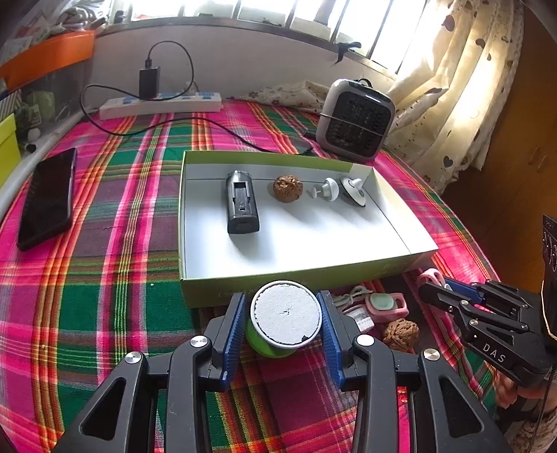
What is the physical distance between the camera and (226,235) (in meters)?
0.18

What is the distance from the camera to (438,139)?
0.69 m

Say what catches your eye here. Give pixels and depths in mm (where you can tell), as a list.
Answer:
- black phone [47, 199]
- power strip [159, 105]: 343 mm
- round green tin [285, 313]: 97 mm

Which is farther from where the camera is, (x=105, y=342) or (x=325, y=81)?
(x=325, y=81)

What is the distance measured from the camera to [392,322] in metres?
0.14

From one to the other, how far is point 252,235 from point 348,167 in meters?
0.16

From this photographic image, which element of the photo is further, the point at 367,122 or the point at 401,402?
the point at 367,122

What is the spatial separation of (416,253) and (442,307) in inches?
2.18

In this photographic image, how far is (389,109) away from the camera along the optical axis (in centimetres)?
30.1

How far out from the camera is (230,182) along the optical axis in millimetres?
204

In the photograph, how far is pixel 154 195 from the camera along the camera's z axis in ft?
0.66

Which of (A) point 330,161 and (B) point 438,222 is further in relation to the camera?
(B) point 438,222

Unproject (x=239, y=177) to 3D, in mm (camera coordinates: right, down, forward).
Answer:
(-37, -46, 209)

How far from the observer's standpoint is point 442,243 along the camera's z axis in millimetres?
275

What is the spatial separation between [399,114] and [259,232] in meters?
0.58

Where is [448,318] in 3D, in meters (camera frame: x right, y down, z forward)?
(0.184, 0.096, 0.178)

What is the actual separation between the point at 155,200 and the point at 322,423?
0.739 ft

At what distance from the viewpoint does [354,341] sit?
0.07 metres
